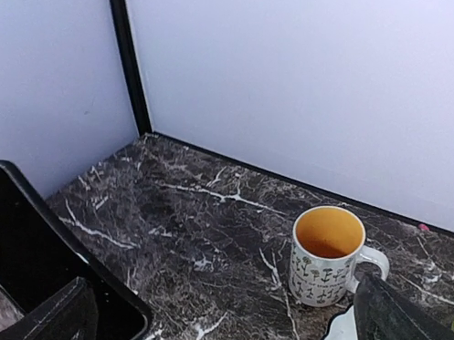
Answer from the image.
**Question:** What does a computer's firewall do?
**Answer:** It monitors network traffic and blocks connections that aren't allowed.

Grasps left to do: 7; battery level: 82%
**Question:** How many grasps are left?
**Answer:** There are 7 grasps left to do.

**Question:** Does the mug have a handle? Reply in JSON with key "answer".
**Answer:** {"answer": "yes"}

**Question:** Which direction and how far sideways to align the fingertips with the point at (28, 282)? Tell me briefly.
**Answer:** Should be 13 centimeters to the left.

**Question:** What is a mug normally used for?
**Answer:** Drinking hot beverages

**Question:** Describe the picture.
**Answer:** A white mug with an orange inside stands on a dark, white-veined marble-look surface, with a black object with rounded corners on the left and pale walls behind.

